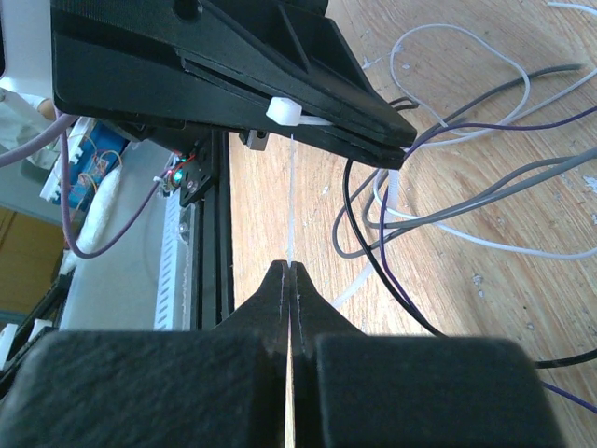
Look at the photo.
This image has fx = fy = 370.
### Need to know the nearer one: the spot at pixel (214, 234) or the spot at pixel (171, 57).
The spot at pixel (171, 57).

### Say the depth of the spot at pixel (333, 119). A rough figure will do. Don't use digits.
Twelve centimetres.

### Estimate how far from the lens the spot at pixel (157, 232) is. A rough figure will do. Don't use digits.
Forty-nine centimetres.

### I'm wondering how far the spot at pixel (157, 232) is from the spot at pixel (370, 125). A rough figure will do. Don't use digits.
Forty-four centimetres.

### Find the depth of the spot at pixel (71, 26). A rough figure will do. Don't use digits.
Eleven centimetres.

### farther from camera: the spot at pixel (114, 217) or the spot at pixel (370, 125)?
The spot at pixel (114, 217).

